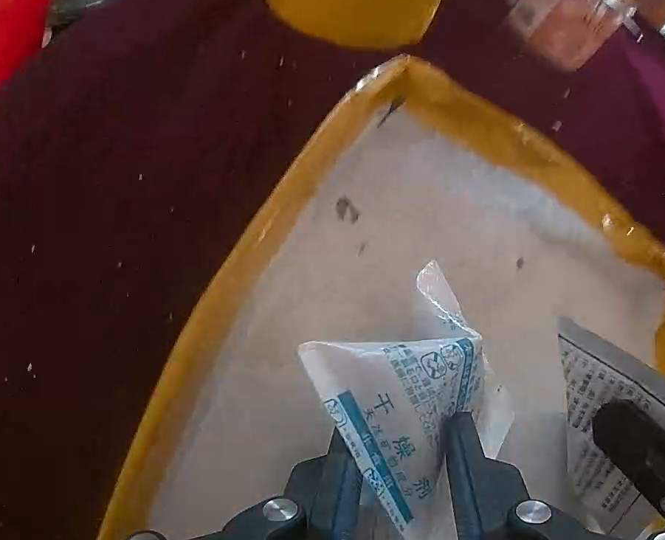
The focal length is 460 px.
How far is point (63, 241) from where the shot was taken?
141mm

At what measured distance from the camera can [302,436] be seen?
130mm

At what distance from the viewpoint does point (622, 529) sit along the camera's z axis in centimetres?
11.3

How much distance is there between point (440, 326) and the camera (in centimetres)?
12.8

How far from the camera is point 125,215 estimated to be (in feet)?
0.499

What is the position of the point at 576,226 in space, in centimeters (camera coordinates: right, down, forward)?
(11.6, -2.3, 19.5)

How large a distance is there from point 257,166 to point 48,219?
85 mm

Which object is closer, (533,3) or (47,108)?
(47,108)

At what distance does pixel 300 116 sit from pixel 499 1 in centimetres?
26.7

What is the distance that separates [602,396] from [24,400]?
0.600 feet

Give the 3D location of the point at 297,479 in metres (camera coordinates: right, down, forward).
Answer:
(-0.008, 0.044, 0.089)

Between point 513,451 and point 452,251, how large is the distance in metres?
0.083

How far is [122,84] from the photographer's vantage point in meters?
0.178

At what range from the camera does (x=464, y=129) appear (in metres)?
0.179

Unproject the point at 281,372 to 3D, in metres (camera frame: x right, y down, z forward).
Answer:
(-0.016, 0.031, 0.137)

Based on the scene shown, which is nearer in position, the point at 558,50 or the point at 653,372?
the point at 653,372

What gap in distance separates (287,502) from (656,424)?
4.17 inches

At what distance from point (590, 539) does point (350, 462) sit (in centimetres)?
5.2

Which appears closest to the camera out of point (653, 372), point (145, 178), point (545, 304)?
point (653, 372)

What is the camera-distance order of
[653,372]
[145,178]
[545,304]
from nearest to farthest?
1. [653,372]
2. [145,178]
3. [545,304]

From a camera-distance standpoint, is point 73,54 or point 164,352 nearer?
point 164,352

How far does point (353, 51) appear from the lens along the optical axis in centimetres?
23.5

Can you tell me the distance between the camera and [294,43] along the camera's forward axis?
0.223 meters
